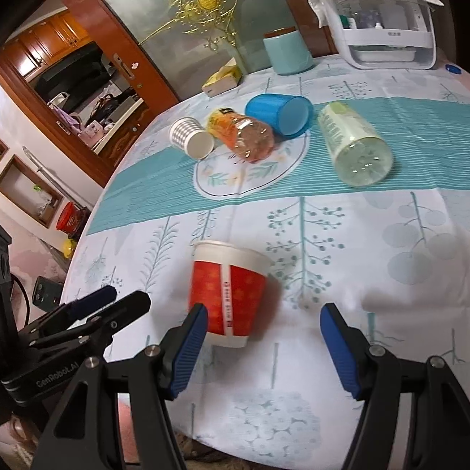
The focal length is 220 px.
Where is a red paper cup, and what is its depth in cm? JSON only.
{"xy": [227, 280], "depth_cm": 15.9}
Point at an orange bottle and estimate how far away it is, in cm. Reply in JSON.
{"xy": [248, 136], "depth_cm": 26.5}
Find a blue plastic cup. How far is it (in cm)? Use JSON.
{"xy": [290, 115], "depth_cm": 27.3}
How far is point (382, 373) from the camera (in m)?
0.063
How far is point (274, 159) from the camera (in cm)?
29.2
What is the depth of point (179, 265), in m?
0.266
